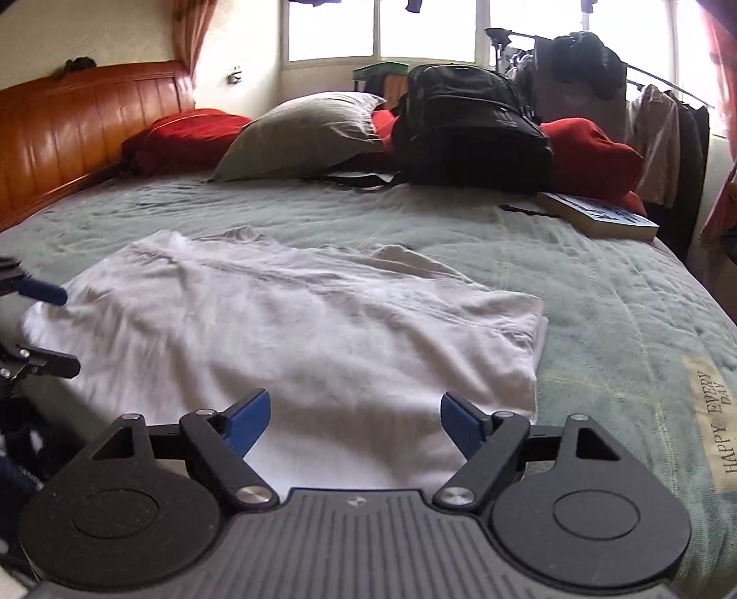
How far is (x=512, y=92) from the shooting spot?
2.034ft

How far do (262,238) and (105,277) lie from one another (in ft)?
0.64

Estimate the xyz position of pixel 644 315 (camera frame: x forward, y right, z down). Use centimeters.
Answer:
(28.3, 31.9, -0.1)

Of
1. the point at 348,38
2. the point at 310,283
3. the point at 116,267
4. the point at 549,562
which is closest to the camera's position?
the point at 549,562

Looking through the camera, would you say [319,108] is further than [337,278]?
Yes

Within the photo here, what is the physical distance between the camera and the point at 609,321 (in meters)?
0.27

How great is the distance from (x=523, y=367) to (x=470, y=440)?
0.385 feet

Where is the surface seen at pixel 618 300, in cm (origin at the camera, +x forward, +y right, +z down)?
(30.7, 29.6, -1.8)

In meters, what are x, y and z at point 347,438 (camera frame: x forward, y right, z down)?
(0.169, -0.005, 0.062)

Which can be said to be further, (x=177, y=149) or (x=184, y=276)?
(x=177, y=149)

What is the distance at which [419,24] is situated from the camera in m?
1.81

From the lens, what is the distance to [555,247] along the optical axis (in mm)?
420

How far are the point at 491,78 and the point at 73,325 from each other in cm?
92.6

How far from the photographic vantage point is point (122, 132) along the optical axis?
3.620ft

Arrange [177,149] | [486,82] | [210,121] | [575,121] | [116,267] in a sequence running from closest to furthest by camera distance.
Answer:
[116,267] < [486,82] < [575,121] < [177,149] < [210,121]

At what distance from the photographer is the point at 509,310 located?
25.7 centimetres

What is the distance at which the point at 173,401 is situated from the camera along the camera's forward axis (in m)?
0.18

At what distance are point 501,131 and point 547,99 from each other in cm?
126.8

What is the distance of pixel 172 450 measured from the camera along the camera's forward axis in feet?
0.26

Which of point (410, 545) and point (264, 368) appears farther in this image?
point (264, 368)

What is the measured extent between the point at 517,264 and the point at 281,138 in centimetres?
66.0

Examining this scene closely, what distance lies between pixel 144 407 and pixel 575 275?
440 millimetres

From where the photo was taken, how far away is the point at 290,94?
2.33m
